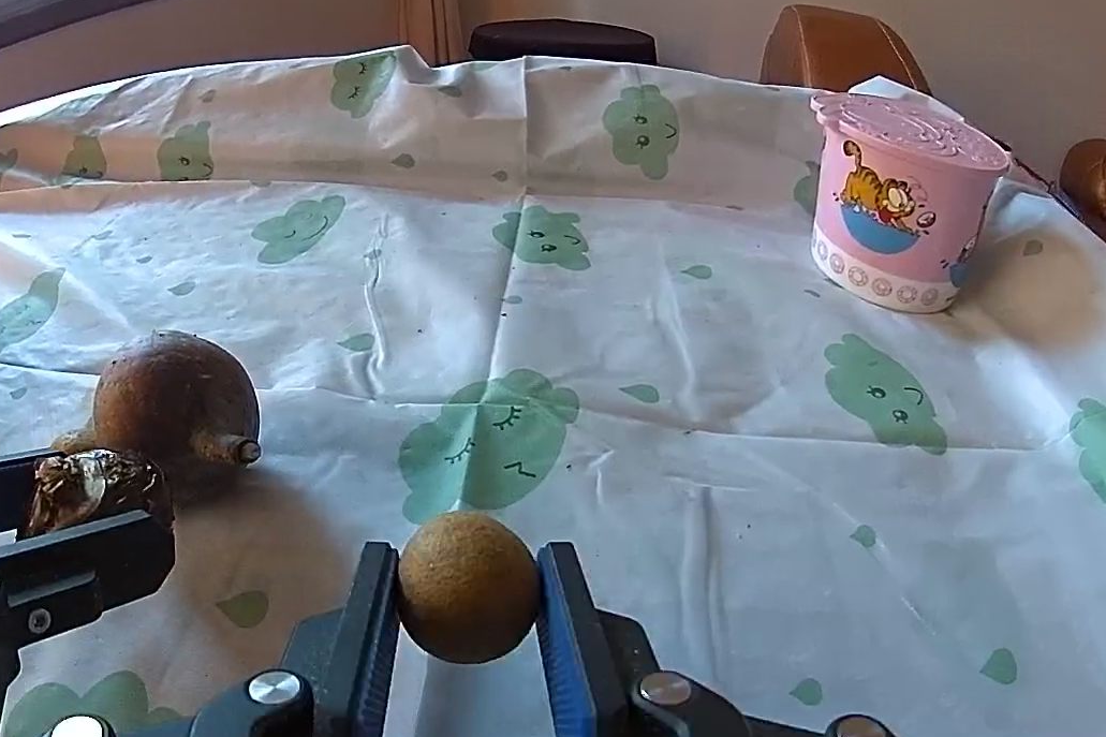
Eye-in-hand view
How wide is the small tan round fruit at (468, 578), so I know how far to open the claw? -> ~2.3cm
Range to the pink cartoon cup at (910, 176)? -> ~22.0cm
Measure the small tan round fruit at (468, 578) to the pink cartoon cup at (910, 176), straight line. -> ~25.2cm
